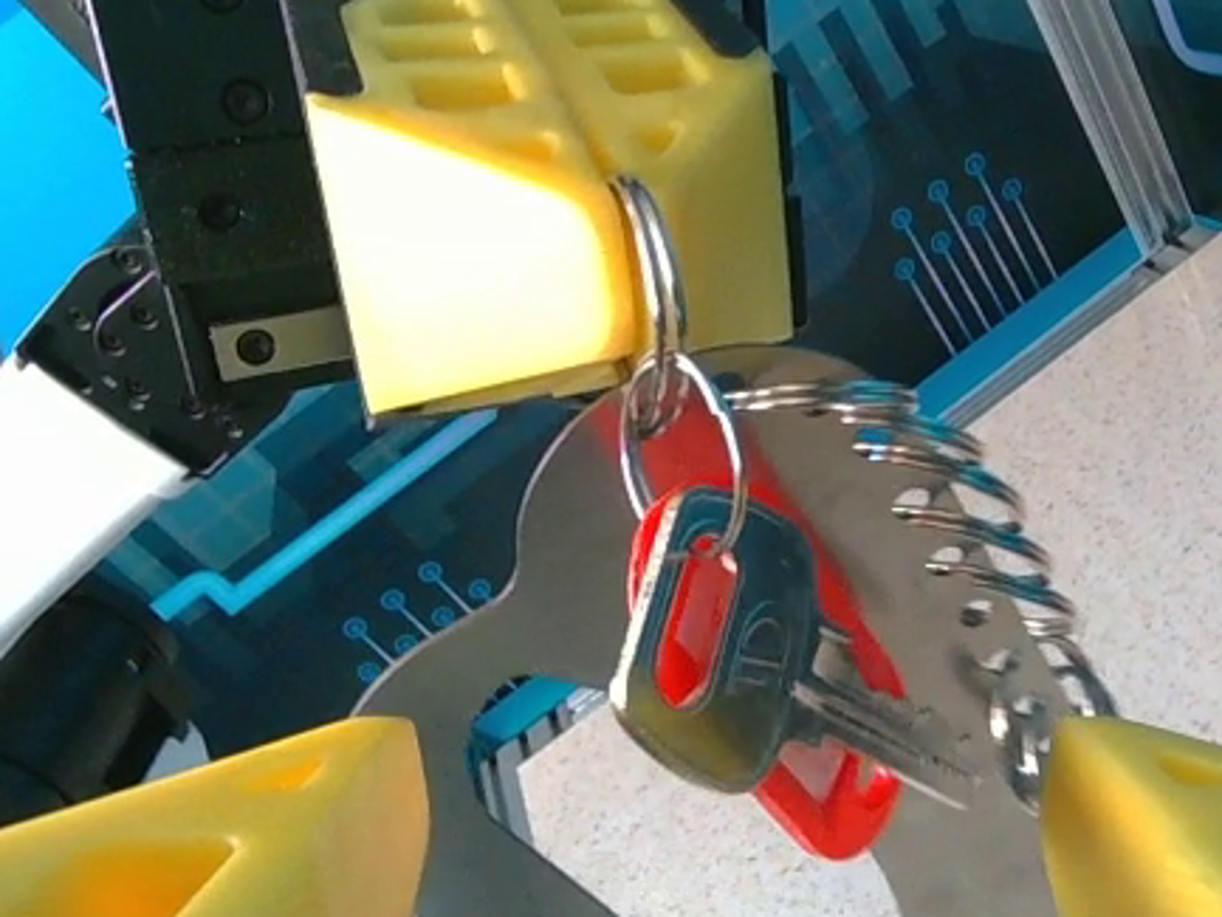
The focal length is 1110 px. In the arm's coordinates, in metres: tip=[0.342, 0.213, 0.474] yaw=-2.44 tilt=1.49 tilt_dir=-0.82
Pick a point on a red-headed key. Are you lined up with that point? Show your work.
Red-headed key: pixel (726, 647)
Going straight down, the gripper lands: below the picture
Error right in the picture ≈ -0.001 m
Error up in the picture ≈ 0.016 m
Picture right, in the arm's axes = (cos(yaw), sin(yaw)) = (cos(-2.44), sin(-2.44)) = (-0.764, -0.645)
Picture up, in the arm's axes = (-sin(yaw), cos(yaw)) = (0.645, -0.764)
Move = error right · picture right + error up · picture up = -0.001 · (-0.764, -0.645) + 0.016 · (0.645, -0.764) = (0.011, -0.012) m
Goal = tip + move = (0.342, 0.213) + (0.011, -0.012) = (0.353, 0.201) m
Distance to move = √(0.011² + (-0.012)²) = 0.016 m
Lined up (within 0.02 m)? 0.016 < 0.02, so yes
